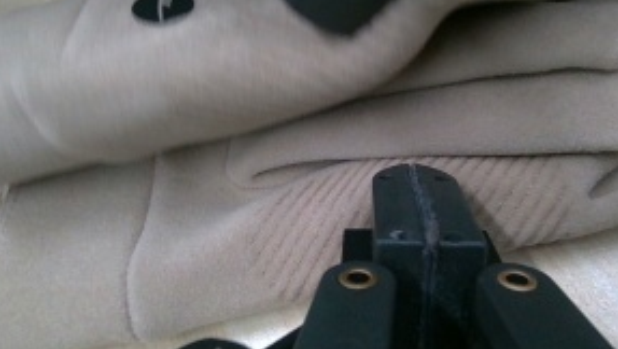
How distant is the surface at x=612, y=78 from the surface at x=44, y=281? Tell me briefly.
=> Around 13.0 cm.
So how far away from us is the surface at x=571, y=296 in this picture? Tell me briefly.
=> Approximately 9.8 cm.
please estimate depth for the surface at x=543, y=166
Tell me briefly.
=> Roughly 9.4 cm.
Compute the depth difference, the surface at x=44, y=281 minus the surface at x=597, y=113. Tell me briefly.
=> Close to 2.1 cm.
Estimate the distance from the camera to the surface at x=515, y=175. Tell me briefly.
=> Approximately 9.4 cm.
